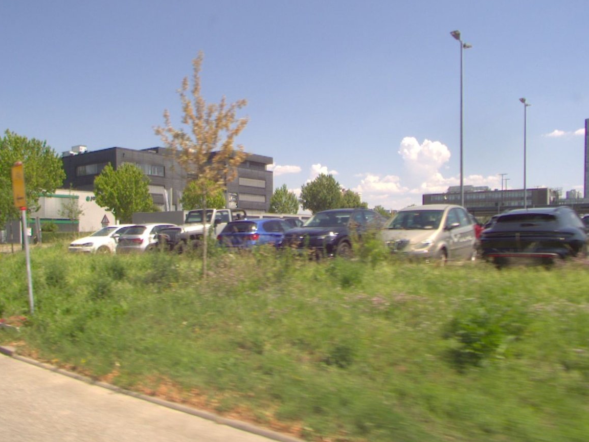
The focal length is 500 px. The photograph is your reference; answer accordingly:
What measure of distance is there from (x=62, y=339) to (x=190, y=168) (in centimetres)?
457

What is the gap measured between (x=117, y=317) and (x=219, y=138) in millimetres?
4288

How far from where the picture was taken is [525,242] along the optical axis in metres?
9.88

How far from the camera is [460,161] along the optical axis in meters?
26.4

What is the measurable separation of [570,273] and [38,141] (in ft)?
136

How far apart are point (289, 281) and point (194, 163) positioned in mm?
2983

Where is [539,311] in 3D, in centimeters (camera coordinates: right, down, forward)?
(318, 114, 675)

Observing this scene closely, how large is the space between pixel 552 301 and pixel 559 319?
121 cm

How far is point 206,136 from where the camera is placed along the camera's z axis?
30.6ft

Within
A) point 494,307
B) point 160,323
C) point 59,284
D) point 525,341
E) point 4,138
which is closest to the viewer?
point 525,341

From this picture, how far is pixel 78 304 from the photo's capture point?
8157 mm

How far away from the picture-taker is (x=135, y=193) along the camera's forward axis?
5237 centimetres

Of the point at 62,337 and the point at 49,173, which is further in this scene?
the point at 49,173

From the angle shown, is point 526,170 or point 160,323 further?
point 526,170

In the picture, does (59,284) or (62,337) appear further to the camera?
(59,284)

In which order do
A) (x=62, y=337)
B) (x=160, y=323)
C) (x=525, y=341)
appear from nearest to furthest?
1. (x=525, y=341)
2. (x=62, y=337)
3. (x=160, y=323)

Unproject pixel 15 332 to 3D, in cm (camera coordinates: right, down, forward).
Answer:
(-417, 160, 715)

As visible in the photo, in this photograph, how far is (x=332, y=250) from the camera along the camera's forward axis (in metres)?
13.0

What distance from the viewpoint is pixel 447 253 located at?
11.0 meters

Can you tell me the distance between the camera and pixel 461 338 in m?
5.98

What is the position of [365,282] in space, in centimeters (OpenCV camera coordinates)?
(127, 107, 917)

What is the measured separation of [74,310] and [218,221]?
9774 mm

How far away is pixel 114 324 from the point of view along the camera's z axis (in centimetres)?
702
